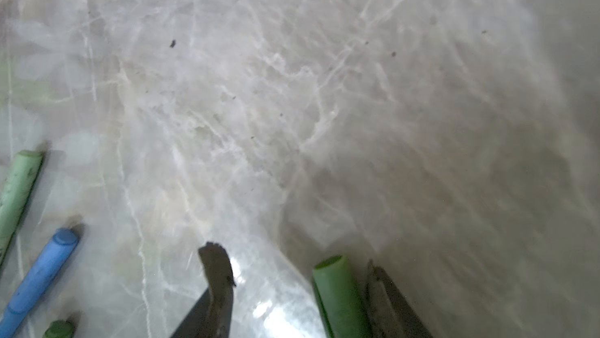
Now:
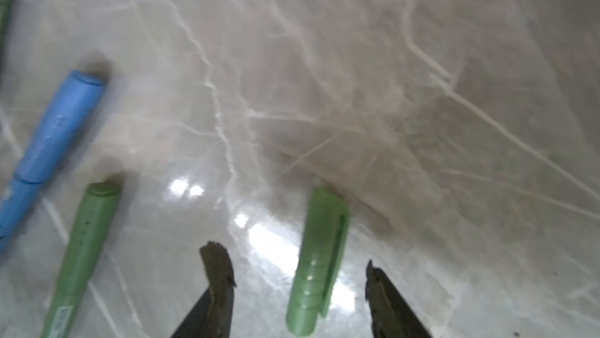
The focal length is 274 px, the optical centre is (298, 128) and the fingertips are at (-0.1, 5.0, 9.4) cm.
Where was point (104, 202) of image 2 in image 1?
out of view
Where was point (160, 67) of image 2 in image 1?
[112, 233]
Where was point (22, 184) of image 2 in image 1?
[11, 313]
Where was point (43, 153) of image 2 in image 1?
[27, 292]
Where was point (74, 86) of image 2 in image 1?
[51, 246]
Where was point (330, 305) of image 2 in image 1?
out of view
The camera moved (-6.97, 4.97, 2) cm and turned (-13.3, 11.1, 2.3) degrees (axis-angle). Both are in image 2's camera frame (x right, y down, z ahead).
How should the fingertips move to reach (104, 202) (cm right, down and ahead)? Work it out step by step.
In image 1: out of view, so can't triangulate
Depth ≈ 12.1 cm
Right of the camera ≈ -8.6 cm
Down from the camera ≈ 3.1 cm
Offset = (right, down, depth) - fingertips = (-8.6, 3.1, 12.1) - (-0.1, 5.0, 9.4) = (-8.5, -1.9, 2.7) cm
Between the fingers? no
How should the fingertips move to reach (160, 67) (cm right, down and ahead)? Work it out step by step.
In image 1: (112, 233)
Lens distortion: small, but non-square pixels can throw off triangulation
Depth ≈ 11.7 cm
Right of the camera ≈ -5.9 cm
Down from the camera ≈ -2.4 cm
Offset = (right, down, depth) - fingertips = (-5.9, -2.4, 11.7) - (-0.1, 5.0, 9.4) = (-5.8, -7.4, 2.3) cm
Between the fingers? no
